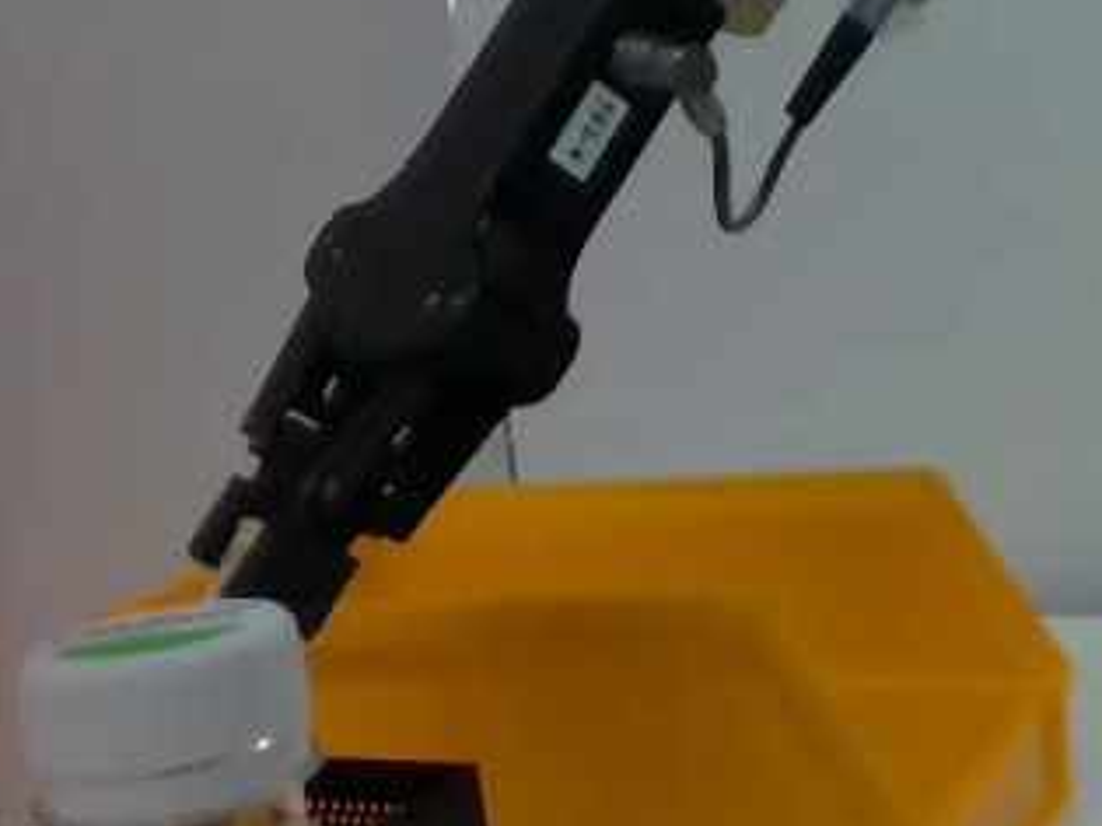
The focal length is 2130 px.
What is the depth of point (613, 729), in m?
0.498
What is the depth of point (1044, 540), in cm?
90.3
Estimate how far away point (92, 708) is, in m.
0.240
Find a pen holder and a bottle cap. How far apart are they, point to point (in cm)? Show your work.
Pen holder: at (404, 820), depth ≈ 39.1 cm
Bottle cap: at (162, 715), depth ≈ 24.0 cm
Gap in the image plane ≈ 4.6 cm
Depth gap = 39.1 - 24.0 = 15.1 cm
Total distance = sqrt(gap in the image plane^2 + depth gap^2) = sqrt(4.6^2 + 15.1^2) = 15.8 cm
